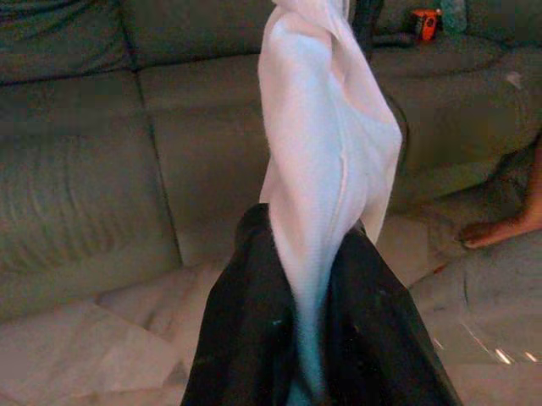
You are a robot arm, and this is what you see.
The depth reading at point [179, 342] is seventy-nine centimetres.
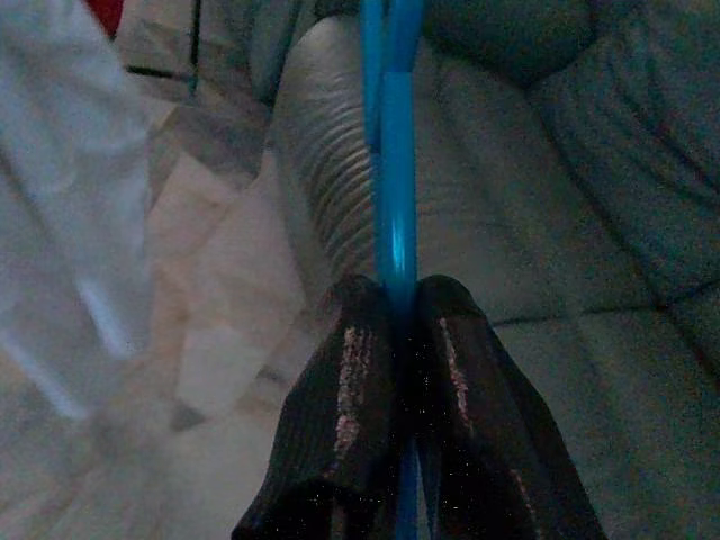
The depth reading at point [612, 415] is forty-eight centimetres.
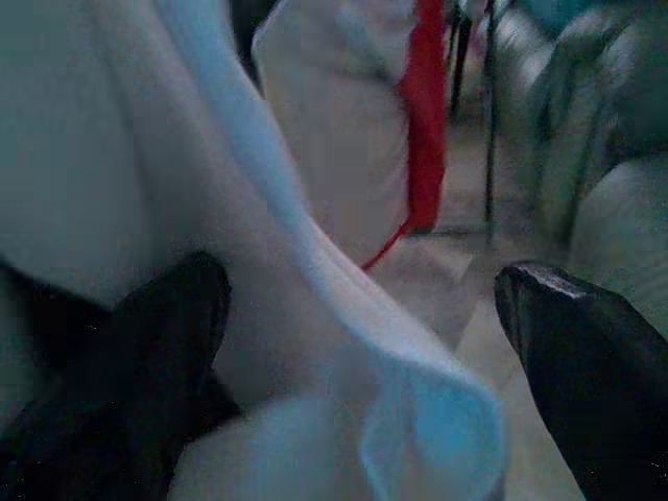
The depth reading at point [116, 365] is six centimetres.
